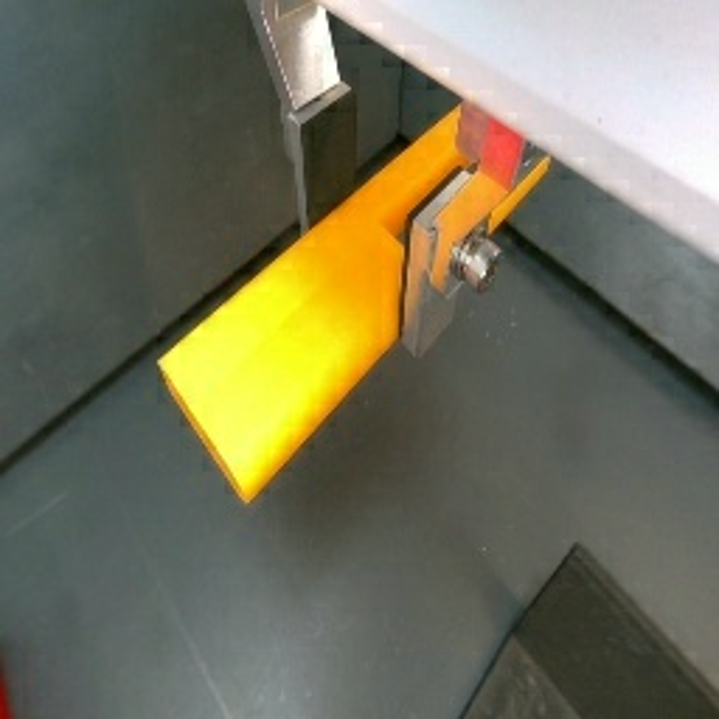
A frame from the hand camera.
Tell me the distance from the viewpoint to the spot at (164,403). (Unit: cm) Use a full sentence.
The estimated depth of the spot at (164,403) from the camera is 23.7 cm.
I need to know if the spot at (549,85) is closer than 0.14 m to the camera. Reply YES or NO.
YES
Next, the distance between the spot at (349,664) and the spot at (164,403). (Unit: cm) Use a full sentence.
Measured in 3D, the distance from the spot at (349,664) to the spot at (164,403) is 13.8 cm.
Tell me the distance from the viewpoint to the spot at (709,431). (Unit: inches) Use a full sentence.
The z-distance from the camera to the spot at (709,431) is 8.9 in.
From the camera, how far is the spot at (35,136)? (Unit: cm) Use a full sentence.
The range from the camera to the spot at (35,136) is 21.1 cm.
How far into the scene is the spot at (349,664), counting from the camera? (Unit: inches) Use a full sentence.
In camera coordinates, the spot at (349,664) has a depth of 7.2 in.
